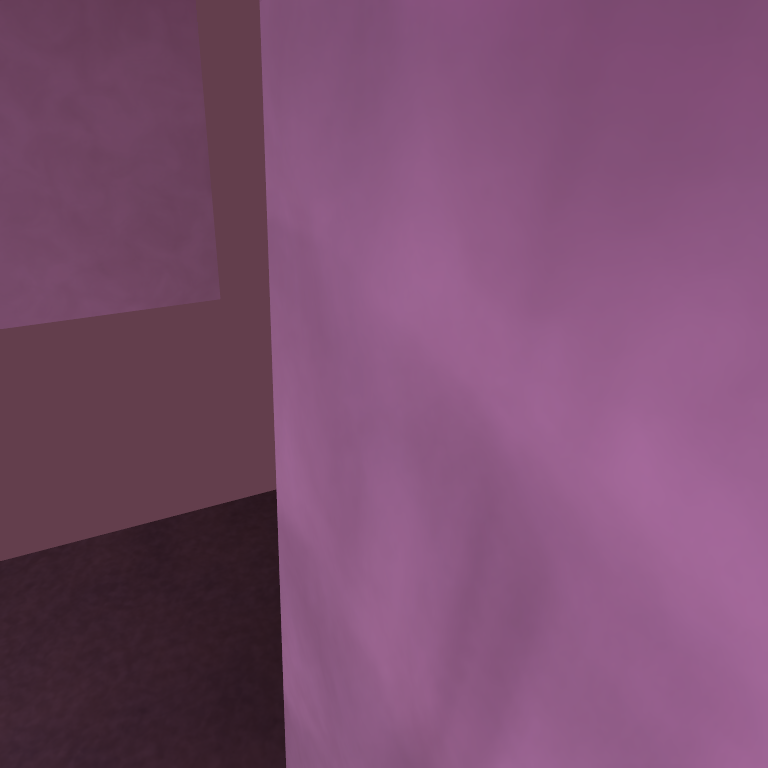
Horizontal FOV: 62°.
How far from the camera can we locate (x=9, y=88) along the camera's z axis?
4.239 m

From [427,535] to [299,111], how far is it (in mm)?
610

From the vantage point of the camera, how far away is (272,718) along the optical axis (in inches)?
104.84

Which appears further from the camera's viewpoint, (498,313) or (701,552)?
(498,313)

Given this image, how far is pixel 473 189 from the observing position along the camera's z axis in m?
0.552

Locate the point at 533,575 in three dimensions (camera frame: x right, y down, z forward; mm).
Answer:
(136, 174, 582)

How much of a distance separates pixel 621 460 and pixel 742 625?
0.402ft

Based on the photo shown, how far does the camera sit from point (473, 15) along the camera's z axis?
1.664 ft

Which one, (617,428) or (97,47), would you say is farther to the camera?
(97,47)

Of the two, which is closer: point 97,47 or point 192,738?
point 192,738

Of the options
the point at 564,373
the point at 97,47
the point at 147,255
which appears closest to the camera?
the point at 564,373

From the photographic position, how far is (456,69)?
1.777ft

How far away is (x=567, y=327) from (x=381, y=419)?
15.93 inches

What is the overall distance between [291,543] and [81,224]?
4.281 meters

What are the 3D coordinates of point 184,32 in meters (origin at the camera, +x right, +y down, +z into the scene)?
(-1.404, -2.473, 4.495)

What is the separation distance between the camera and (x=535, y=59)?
1.485 feet

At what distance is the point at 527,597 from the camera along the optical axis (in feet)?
1.963

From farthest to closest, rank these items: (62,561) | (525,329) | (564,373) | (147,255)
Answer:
1. (147,255)
2. (62,561)
3. (525,329)
4. (564,373)

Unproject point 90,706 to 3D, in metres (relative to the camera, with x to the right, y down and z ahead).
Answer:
(-1.219, 1.339, 2.652)

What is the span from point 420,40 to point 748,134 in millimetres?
355

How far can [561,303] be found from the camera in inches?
18.77

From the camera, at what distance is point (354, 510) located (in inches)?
40.26

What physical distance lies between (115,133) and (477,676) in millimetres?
4926
